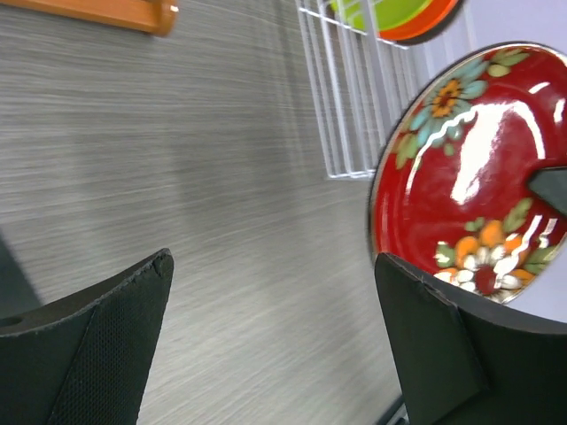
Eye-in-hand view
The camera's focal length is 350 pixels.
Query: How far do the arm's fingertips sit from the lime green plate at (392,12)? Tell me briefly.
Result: roughly 44.5 cm
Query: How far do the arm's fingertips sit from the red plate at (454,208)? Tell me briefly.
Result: roughly 11.6 cm
